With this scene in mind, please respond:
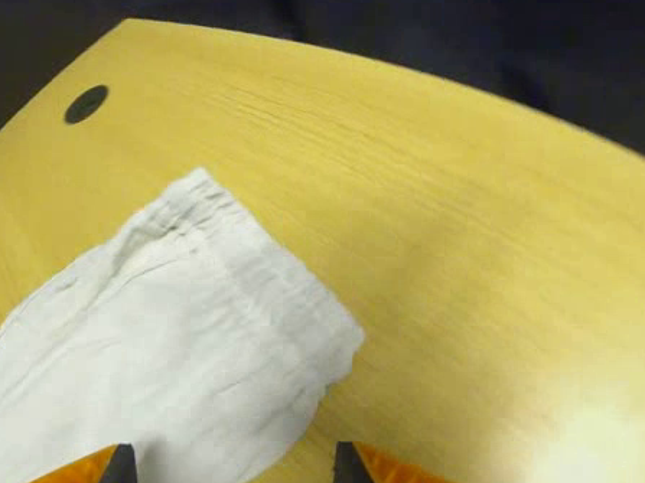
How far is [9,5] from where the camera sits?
1.304 ft

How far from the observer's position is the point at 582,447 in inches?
6.76

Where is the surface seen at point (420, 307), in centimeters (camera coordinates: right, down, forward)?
(5.1, 3.7, 23.1)

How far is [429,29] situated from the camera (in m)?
0.59

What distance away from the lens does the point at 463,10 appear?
560 millimetres

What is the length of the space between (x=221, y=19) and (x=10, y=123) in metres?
0.36

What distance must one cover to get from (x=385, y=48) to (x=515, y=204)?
48.8 cm

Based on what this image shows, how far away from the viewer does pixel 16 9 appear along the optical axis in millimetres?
409

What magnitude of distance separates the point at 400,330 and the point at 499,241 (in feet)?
0.26

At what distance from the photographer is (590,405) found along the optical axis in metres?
0.18

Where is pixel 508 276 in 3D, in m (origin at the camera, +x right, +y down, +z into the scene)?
(0.099, 0.019, 0.229)

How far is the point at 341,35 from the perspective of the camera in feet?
2.07

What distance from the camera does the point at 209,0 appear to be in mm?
590

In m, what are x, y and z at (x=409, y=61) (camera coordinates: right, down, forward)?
(0.143, -0.305, 0.645)

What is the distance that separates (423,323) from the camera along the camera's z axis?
0.23m
